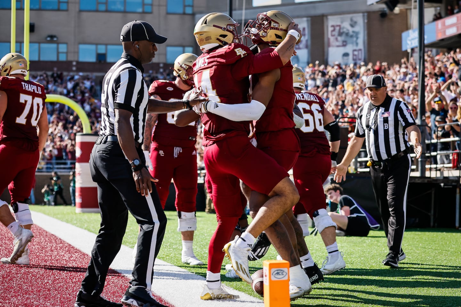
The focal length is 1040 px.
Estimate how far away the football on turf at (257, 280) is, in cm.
757.4
